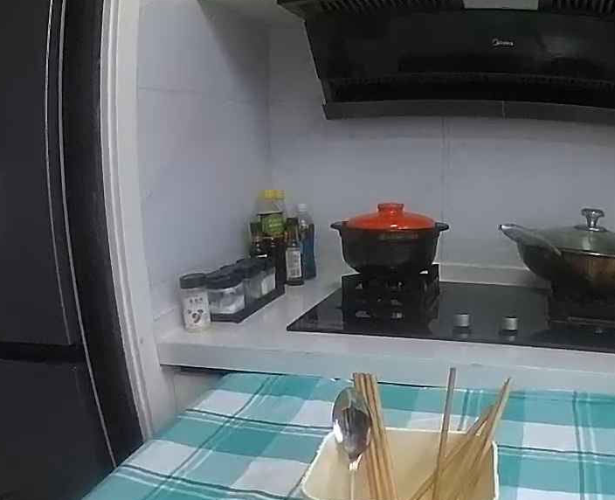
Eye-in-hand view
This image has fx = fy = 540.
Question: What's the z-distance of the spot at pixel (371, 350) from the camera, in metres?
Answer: 0.896 m.

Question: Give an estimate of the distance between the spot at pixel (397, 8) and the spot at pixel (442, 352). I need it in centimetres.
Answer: 75.5 cm.

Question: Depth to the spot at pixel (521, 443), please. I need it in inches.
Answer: 25.6 in.

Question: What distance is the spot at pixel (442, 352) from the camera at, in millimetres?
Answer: 859 mm.

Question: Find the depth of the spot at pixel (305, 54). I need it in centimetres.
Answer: 144.1 cm.

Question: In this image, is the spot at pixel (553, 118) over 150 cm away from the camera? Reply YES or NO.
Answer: NO.

